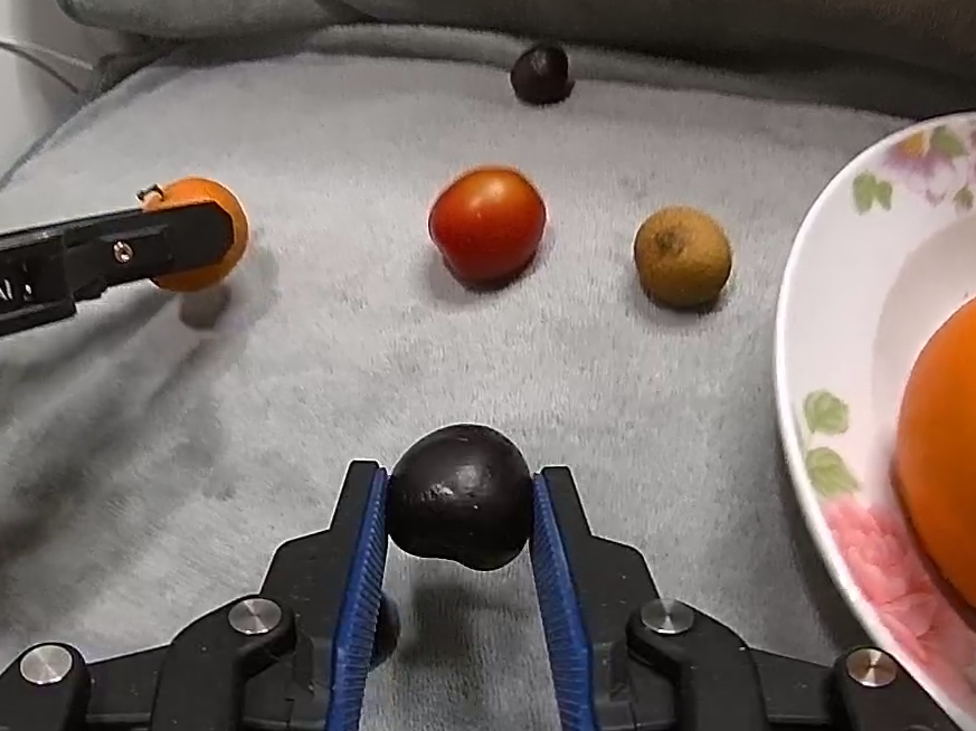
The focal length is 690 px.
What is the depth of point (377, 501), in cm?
11.0
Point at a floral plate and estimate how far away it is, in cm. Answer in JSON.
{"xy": [951, 208], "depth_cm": 14.9}
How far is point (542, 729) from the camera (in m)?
0.118
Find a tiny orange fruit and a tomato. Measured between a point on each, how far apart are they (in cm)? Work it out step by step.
Tiny orange fruit: at (195, 188), depth ≈ 20.3 cm
Tomato: at (486, 222), depth ≈ 18.7 cm
Offset in the image plane ≈ 9.1 cm
Depth offset = 20.3 - 18.7 = 1.6 cm
Straight-line distance = √(offset in the image plane² + depth offset²) = √(9.1² + 1.6²) = 9.2 cm
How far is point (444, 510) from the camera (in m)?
0.113
